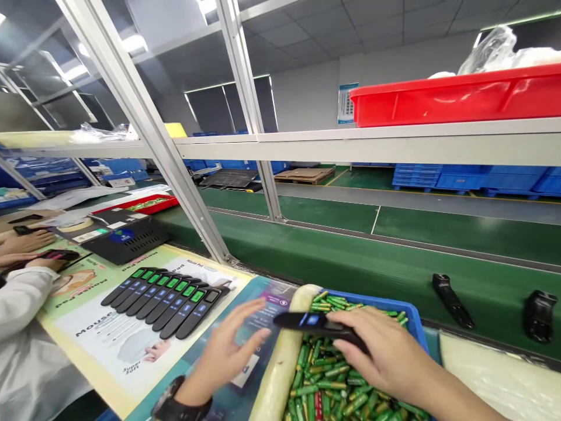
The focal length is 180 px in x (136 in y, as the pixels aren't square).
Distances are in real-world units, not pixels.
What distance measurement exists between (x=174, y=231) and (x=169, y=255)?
21.8cm

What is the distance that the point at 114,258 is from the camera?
0.714 metres

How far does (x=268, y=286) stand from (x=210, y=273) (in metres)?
0.209

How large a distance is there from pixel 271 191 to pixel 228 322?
597 millimetres

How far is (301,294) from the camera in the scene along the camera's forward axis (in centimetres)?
42.5

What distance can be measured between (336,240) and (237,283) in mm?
395

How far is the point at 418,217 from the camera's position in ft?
2.876

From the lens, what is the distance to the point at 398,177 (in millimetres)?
2652

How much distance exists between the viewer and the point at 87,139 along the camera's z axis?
884 mm

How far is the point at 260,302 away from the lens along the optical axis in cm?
34.3

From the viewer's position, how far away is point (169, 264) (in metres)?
0.701

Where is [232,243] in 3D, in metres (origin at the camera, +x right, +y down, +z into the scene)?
(-0.193, 0.177, 0.774)

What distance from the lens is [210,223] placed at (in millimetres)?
559

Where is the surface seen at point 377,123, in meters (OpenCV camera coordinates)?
(0.147, -0.174, 0.259)

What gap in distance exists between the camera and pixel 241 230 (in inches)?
34.18

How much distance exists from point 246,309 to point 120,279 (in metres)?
0.594

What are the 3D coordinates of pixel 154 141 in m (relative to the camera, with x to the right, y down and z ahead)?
(-0.248, -0.182, 0.394)

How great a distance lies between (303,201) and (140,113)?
884 mm
